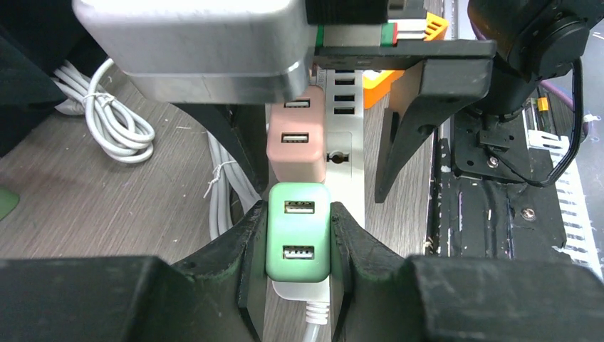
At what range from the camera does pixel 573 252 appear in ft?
0.83

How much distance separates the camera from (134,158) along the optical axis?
304mm

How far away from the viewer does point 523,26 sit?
22.4cm

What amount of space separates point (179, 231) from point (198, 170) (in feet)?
0.21

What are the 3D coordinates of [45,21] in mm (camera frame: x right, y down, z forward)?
(-242, -143, 287)

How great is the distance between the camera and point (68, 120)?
13.79 inches

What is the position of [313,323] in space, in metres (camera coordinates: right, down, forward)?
(0.006, 0.077, 0.156)

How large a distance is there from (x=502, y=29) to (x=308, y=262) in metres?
0.24

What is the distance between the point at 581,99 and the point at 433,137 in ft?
0.40

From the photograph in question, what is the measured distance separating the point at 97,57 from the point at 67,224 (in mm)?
224

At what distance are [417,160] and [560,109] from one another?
18.6cm

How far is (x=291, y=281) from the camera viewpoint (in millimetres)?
119

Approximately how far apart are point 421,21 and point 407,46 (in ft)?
0.04

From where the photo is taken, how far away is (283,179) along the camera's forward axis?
150 mm

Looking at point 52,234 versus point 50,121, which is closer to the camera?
point 52,234

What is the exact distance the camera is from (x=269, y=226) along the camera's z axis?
12.3 cm

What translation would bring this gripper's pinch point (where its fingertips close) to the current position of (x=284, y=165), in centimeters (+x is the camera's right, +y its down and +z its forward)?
(-0.5, -2.1, -1.0)

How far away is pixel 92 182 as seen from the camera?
0.31 m

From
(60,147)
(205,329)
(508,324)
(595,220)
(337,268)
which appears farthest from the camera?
(60,147)

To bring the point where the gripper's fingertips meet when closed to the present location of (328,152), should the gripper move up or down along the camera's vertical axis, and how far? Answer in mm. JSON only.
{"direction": "up", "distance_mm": 30}

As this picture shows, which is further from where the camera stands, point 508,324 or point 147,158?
point 147,158

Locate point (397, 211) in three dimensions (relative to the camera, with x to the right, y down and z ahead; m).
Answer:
(0.088, 0.036, 0.281)

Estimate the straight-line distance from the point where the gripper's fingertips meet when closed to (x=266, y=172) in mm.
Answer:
66

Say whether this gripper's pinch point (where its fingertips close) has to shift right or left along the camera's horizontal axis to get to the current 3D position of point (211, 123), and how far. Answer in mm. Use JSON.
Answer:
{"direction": "left", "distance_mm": 42}

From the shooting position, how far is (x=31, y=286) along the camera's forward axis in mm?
32

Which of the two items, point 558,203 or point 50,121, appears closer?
point 558,203

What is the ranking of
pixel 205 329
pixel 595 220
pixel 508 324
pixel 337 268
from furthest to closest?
pixel 595 220
pixel 337 268
pixel 205 329
pixel 508 324
